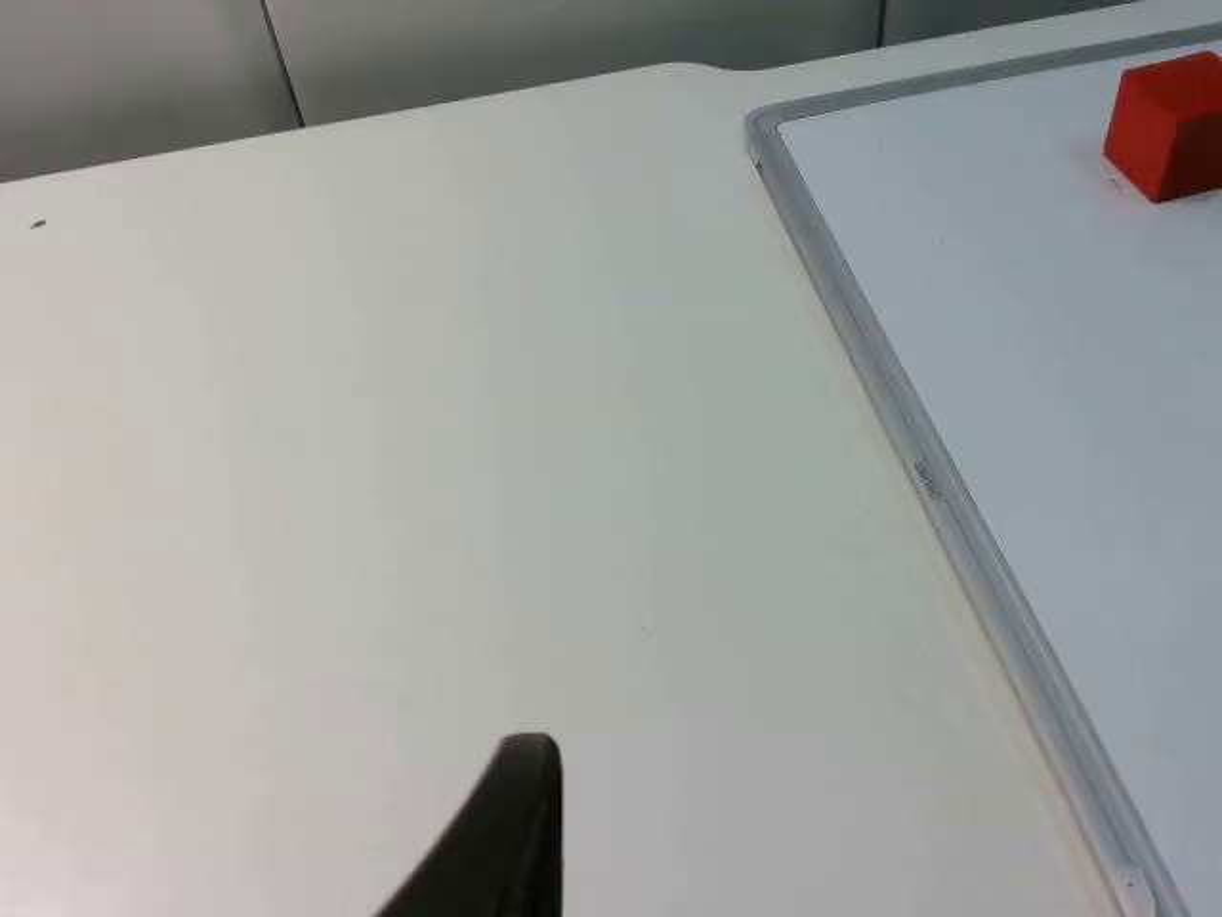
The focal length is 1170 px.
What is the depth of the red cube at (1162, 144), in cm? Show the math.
Physical size ≈ 6.8 cm
Endpoints: (1162, 62), (1162, 199)
Size in pixels = 199 - 62 = 137 px
Distance from the camera = focal length × physical size / size in pixels = 1170 × 6.8 / 137 = 58.1 cm
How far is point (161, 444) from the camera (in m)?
0.55
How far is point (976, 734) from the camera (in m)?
0.42
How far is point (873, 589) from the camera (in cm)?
46.7
